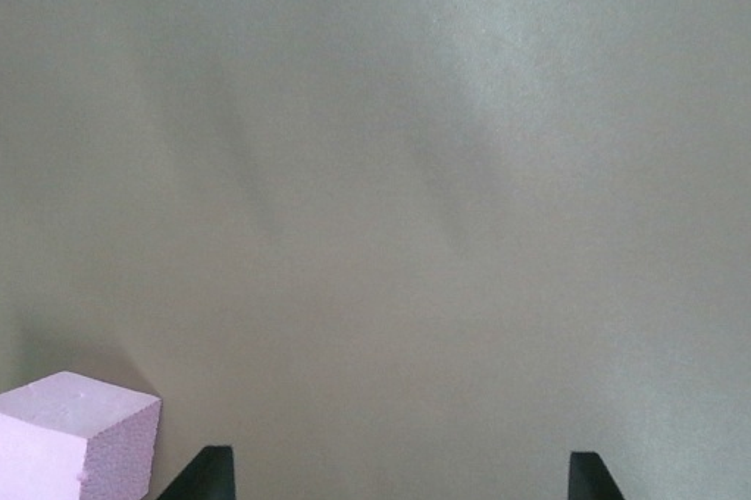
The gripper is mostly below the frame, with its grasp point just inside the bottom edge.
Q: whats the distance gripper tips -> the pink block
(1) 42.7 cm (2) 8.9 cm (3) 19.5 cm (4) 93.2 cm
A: (3)
